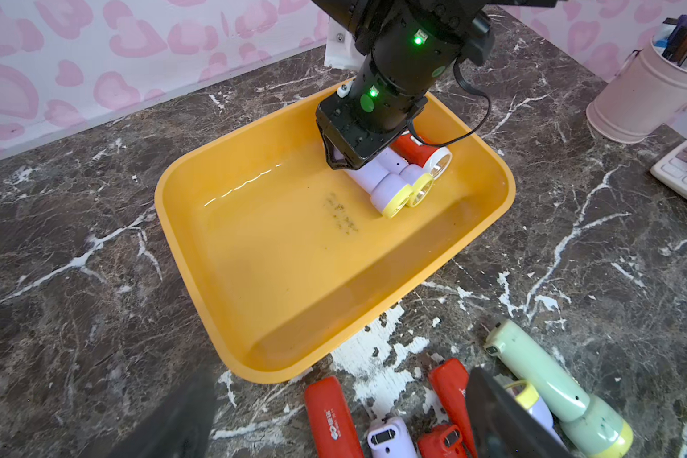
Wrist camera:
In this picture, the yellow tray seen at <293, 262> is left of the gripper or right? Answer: left
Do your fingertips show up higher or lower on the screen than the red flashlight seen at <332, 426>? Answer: higher
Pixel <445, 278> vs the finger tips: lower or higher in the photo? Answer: higher
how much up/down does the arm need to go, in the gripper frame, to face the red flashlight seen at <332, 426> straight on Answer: 6.9 in down
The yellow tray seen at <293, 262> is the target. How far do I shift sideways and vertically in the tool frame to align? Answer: 2.1 in left / 4.8 in down
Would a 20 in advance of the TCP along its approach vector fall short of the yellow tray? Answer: no
